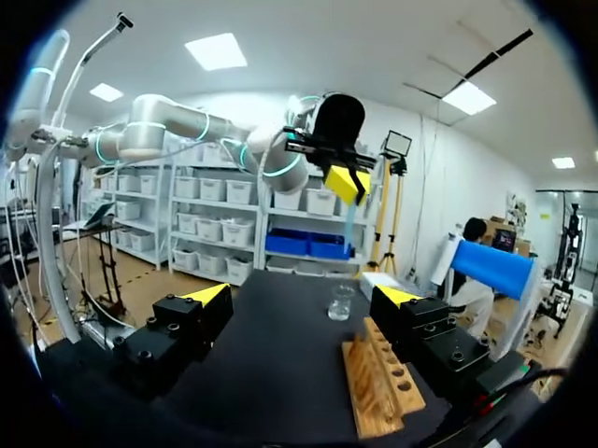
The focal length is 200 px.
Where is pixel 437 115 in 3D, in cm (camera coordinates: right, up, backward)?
(202.3, 153.7, -214.5)

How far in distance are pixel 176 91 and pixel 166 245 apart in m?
2.455

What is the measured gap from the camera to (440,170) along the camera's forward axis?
7.803 ft

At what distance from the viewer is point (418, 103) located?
2.038 meters

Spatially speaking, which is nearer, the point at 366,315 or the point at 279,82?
the point at 366,315

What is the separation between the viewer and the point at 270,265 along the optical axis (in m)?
2.113

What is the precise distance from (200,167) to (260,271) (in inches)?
82.96

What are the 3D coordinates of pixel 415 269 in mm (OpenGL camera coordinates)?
(1622, -745, -2444)

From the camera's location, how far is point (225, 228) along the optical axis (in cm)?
186.0

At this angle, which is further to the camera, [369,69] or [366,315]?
[369,69]

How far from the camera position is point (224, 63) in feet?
5.492

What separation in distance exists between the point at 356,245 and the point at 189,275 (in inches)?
85.40

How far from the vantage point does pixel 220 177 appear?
7.860ft

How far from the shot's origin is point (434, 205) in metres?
2.411

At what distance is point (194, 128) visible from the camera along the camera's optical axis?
514mm

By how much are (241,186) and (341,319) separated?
1756 mm

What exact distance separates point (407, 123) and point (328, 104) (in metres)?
2.859

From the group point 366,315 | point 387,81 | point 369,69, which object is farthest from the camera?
point 387,81

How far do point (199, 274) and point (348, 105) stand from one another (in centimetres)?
234.4

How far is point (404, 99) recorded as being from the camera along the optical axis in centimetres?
207.4

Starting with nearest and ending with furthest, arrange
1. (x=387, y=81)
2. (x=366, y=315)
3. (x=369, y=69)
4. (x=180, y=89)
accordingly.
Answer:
(x=366, y=315)
(x=369, y=69)
(x=387, y=81)
(x=180, y=89)

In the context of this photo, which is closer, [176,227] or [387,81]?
[387,81]

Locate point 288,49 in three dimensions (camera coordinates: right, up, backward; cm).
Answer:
(-15.3, 176.9, -149.8)
